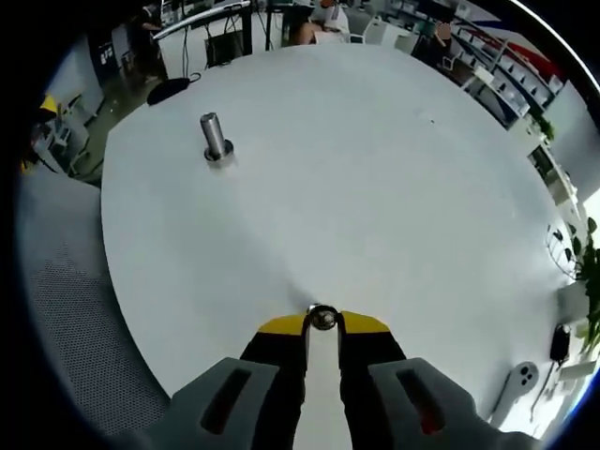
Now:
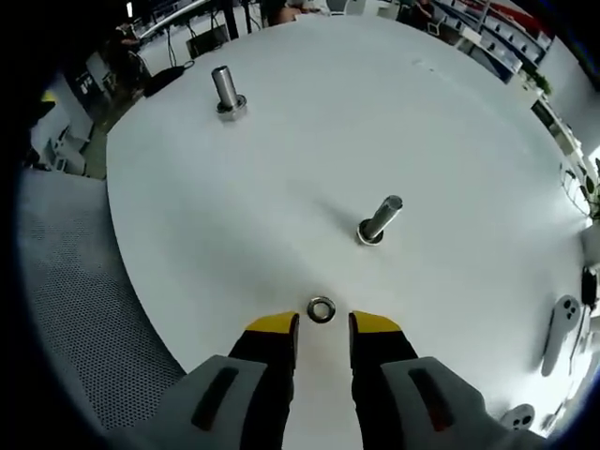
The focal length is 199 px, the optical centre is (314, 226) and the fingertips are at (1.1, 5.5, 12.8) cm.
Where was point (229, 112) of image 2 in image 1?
[216, 161]
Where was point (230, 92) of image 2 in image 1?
[218, 140]
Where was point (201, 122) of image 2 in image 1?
[188, 163]
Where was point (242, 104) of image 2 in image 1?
[229, 152]
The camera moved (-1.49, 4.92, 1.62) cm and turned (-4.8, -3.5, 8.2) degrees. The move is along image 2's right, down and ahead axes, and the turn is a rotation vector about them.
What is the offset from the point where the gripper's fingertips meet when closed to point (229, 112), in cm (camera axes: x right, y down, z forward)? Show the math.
Match in image 1: (216, 161)
Lens distortion: too large to triangulate
Estimated depth ≈ 17.5 cm
Right of the camera ≈ -9.2 cm
Down from the camera ≈ -12.2 cm
From the fingertips = (right, down, depth) - fingertips = (-9.2, -12.2, 17.5) - (1.1, 5.5, 12.8) = (-10.3, -17.7, 4.7) cm
Would closing now pinch that exact spot? no
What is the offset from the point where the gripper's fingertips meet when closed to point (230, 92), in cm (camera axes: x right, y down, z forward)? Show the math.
Match in image 1: (218, 140)
Lens distortion: too large to triangulate
Estimated depth ≈ 15.7 cm
Right of the camera ≈ -8.7 cm
Down from the camera ≈ -13.8 cm
From the fingertips = (right, down, depth) - fingertips = (-8.7, -13.8, 15.7) - (1.1, 5.5, 12.8) = (-9.8, -19.3, 2.9) cm
Would closing now pinch that exact spot? no
